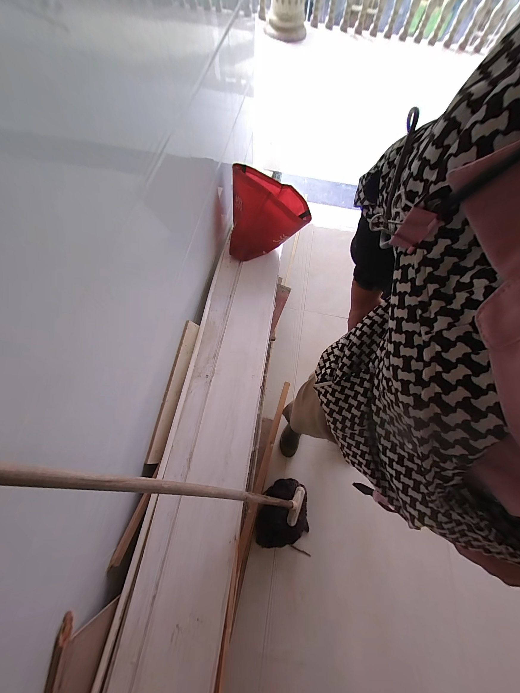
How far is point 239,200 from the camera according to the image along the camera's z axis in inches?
46.28

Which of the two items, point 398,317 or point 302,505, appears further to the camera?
point 302,505

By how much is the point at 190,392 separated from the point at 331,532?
3.150 ft

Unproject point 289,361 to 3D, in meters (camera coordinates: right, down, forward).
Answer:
(0.186, 0.094, 1.426)

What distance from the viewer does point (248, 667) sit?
922mm

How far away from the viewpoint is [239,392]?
0.920 m

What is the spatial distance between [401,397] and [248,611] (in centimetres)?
137.9

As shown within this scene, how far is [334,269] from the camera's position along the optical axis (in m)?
1.586

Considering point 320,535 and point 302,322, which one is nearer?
point 320,535

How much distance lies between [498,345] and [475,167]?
90 mm

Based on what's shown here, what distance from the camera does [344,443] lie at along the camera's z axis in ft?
1.079

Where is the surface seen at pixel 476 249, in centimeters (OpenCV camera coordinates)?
(12.9, -5.8, 13.6)

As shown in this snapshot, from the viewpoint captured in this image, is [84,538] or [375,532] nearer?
[84,538]

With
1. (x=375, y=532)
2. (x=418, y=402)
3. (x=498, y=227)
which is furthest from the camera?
(x=375, y=532)

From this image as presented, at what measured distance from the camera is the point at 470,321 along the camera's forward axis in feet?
0.450

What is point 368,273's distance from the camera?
446mm

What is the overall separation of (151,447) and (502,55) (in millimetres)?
1026

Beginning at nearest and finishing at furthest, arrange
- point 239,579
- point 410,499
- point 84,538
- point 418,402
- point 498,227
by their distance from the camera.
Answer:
point 498,227 < point 418,402 < point 410,499 < point 84,538 < point 239,579

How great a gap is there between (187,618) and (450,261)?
1.025 m

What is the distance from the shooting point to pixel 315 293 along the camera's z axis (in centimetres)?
153.9

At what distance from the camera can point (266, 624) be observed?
988 mm

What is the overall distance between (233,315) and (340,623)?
1.486 m

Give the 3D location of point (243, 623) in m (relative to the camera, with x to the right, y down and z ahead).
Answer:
(-0.072, 1.186, 0.973)
